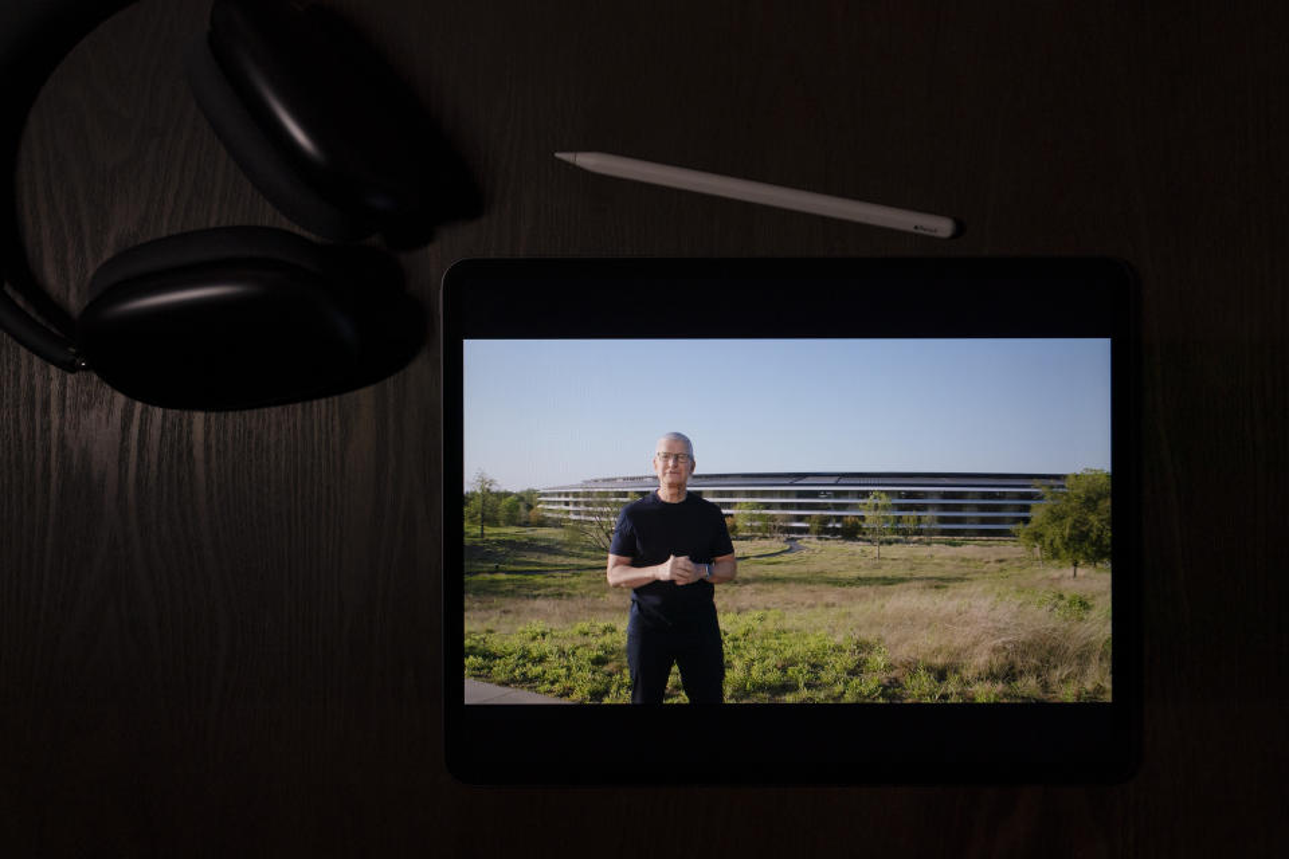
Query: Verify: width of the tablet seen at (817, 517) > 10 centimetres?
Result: yes
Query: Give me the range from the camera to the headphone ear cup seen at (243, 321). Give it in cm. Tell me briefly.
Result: The headphone ear cup seen at (243, 321) sits 32.2 centimetres from the camera.
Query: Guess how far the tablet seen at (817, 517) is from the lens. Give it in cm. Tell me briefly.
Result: The distance between the lens and the tablet seen at (817, 517) is 33.7 centimetres.
